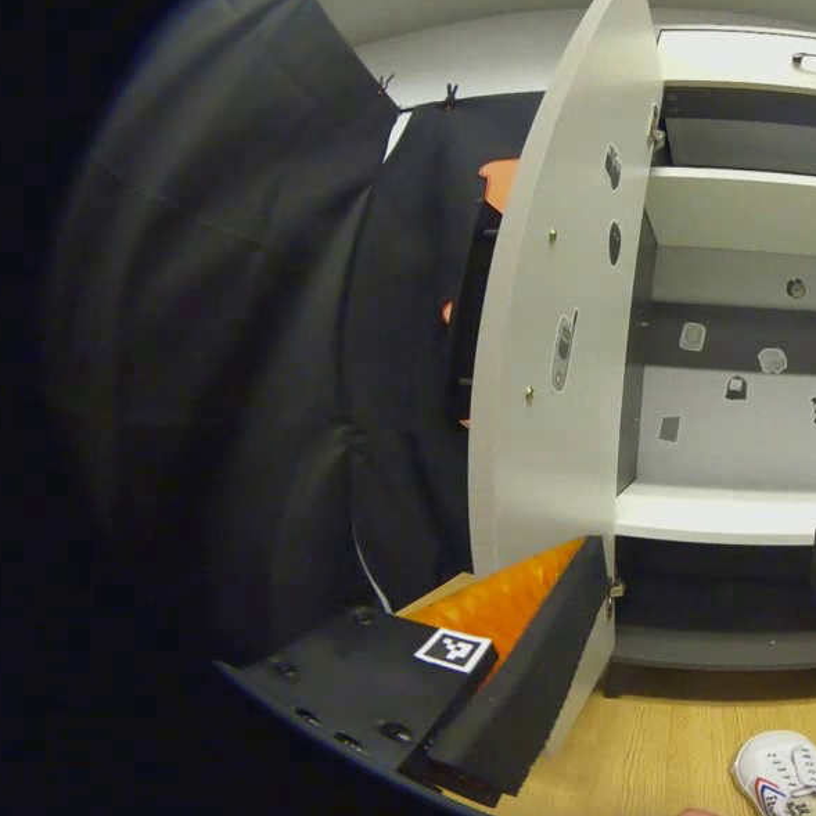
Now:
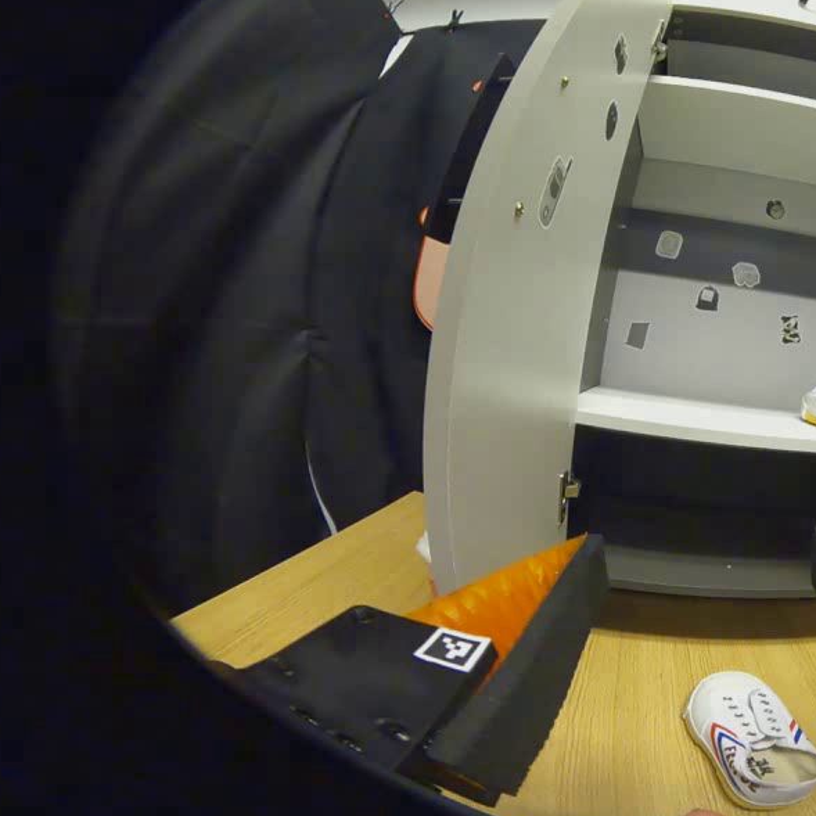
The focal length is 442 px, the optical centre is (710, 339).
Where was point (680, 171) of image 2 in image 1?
[696, 256]
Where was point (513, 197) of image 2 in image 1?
[522, 379]
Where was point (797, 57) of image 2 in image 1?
[797, 125]
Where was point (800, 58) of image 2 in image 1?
[800, 126]
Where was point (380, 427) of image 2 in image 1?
[423, 513]
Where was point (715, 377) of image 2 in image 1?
[751, 462]
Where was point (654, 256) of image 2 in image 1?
[679, 350]
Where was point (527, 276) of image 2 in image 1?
[549, 443]
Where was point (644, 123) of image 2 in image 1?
[654, 215]
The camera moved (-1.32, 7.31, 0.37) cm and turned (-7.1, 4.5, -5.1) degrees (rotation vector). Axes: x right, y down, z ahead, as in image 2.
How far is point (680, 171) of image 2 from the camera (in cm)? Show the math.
In image 1: (696, 256)
Lens distortion: too large to triangulate
Depth by eye ≈ 71.5 cm
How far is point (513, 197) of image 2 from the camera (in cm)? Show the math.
In image 1: (522, 379)
Lens distortion: too large to triangulate
Depth by eye ≈ 19.8 cm
